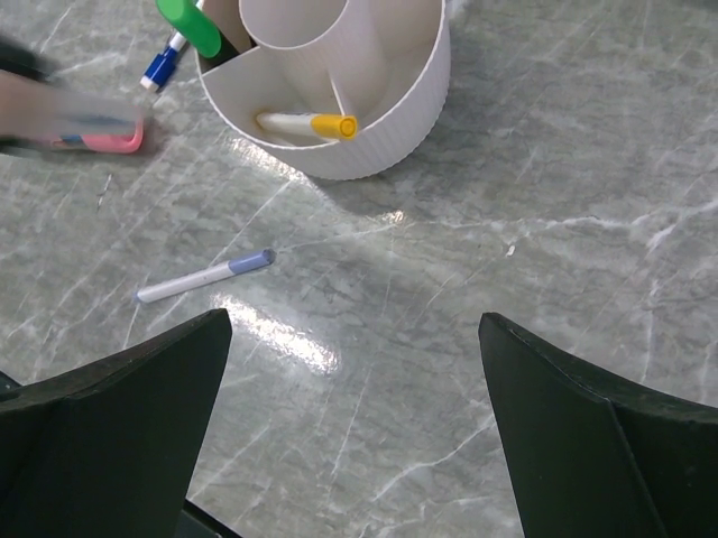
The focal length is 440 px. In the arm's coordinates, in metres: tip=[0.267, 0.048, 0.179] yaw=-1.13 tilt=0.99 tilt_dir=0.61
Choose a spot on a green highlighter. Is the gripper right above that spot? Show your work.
Green highlighter: at (187, 19)
Spot straight below the gripper: (422, 314)
Offset right in the image ≈ -0.099 m
Offset up in the image ≈ 0.152 m
Image right, in the arm's axes = (cos(yaw), sin(yaw)) = (cos(-1.13), sin(-1.13)) = (0.427, -0.904)
Image up, in the arm's axes = (-sin(yaw), cos(yaw)) = (0.904, 0.427)
Move = offset right × image right + offset up × image up = -0.099 × (0.427, -0.904) + 0.152 × (0.904, 0.427) = (0.095, 0.154) m
Target = tip + move = (0.267, 0.048) + (0.095, 0.154) = (0.362, 0.202) m
Length of the move = √(0.095² + 0.154²) = 0.181 m
Lined up (within 0.02 m)? 0.181 ≥ 0.02, so no
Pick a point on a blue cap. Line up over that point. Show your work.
Blue cap: at (160, 70)
Spot straight below the gripper: (422, 314)
Offset right in the image ≈ -0.217 m
Offset up in the image ≈ 0.206 m
Image right, in the arm's axes = (cos(yaw), sin(yaw)) = (cos(-1.13), sin(-1.13)) = (0.427, -0.904)
Image up, in the arm's axes = (-sin(yaw), cos(yaw)) = (0.904, 0.427)
Move = offset right × image right + offset up × image up = -0.217 × (0.427, -0.904) + 0.206 × (0.904, 0.427) = (0.094, 0.284) m
Target = tip + move = (0.267, 0.048) + (0.094, 0.284) = (0.361, 0.332) m
Length of the move = √(0.094² + 0.284²) = 0.299 m
Lined up to begin with (within 0.02 m)? 0.299 ≥ 0.02, so no
